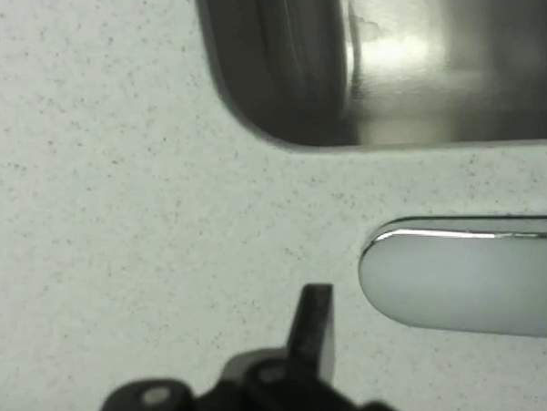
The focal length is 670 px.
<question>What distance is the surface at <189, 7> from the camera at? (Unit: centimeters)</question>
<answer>~31.0 centimeters</answer>
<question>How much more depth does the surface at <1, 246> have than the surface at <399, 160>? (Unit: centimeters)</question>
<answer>~10.1 centimeters</answer>
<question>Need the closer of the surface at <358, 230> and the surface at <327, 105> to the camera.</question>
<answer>The surface at <358, 230></answer>
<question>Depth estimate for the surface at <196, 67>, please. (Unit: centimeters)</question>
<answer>~32.1 centimeters</answer>
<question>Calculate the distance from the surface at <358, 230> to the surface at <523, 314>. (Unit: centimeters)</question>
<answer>~8.9 centimeters</answer>
